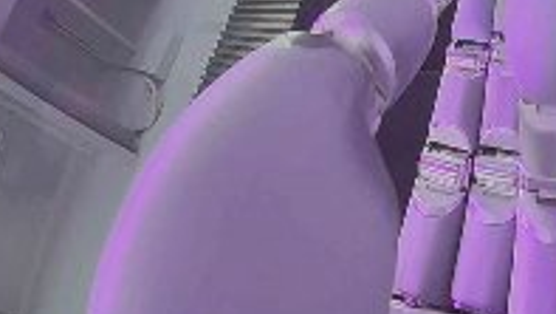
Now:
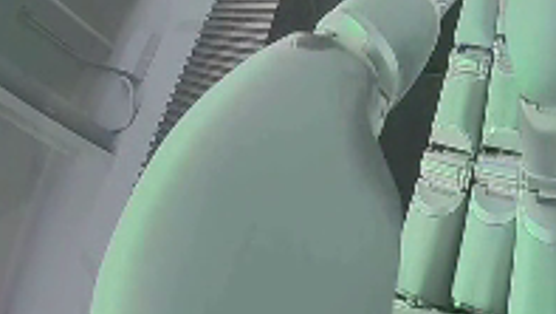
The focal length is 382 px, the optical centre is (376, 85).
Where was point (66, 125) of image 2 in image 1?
[89, 126]
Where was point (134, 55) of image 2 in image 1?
[156, 56]
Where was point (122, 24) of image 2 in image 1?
[144, 25]
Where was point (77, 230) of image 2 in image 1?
[100, 229]
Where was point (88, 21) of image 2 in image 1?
[111, 23]
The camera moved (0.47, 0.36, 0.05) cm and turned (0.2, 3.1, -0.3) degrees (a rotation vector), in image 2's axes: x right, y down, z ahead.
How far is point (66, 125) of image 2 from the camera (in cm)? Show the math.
Same point in image 1: (89, 126)
Lens distortion: too large to triangulate
Depth by eye ≈ 122.2 cm
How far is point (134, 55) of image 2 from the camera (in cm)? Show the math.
Same point in image 1: (156, 56)
Lens distortion: too large to triangulate
Depth by eye ≈ 140.9 cm
